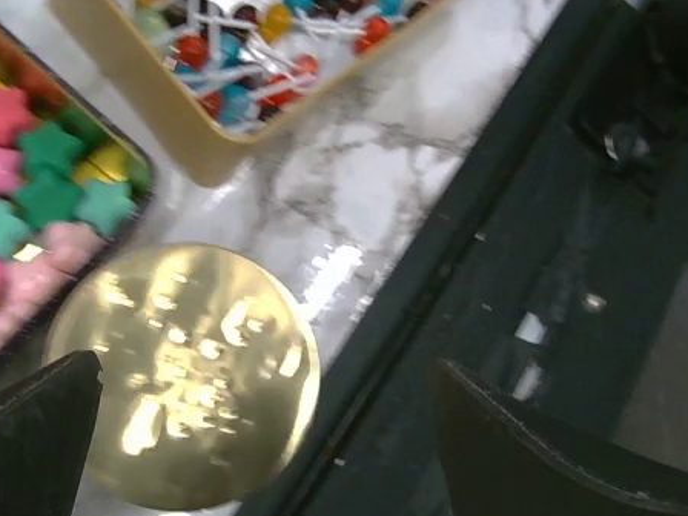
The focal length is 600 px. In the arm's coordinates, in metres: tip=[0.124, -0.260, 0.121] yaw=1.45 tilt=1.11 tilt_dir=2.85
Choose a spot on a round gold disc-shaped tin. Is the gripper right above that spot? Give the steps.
Round gold disc-shaped tin: at (200, 340)
Going straight down, the gripper lands at: (224, 386)
Error right in the picture ≈ -0.008 m
Error up in the picture ≈ 0.014 m
Picture right, in the arm's axes = (cos(yaw), sin(yaw)) = (cos(1.45), sin(1.45)) = (0.121, 0.993)
Picture up, in the arm's axes = (-sin(yaw), cos(yaw)) = (-0.993, 0.121)
Move = error right × picture right + error up × picture up = -0.008 × (0.121, 0.993) + 0.014 × (-0.993, 0.121) = (-0.015, -0.006) m
New position = tip + move = (0.124, -0.260) + (-0.015, -0.006) = (0.109, -0.266) m
Distance to move = √((-0.015)² + (-0.006)²) = 0.016 m
Lined up (within 0.02 m)? 0.016 < 0.02, so yes
